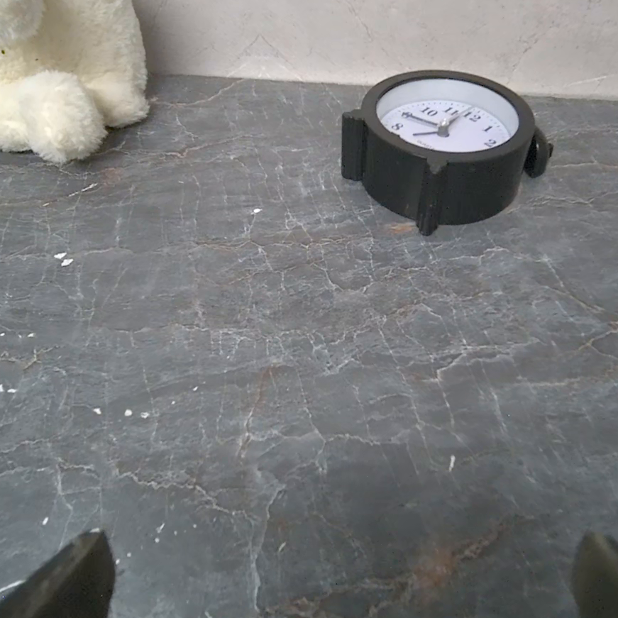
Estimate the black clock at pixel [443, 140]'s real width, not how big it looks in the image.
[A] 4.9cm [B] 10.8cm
B

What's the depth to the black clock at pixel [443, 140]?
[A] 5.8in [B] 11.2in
B

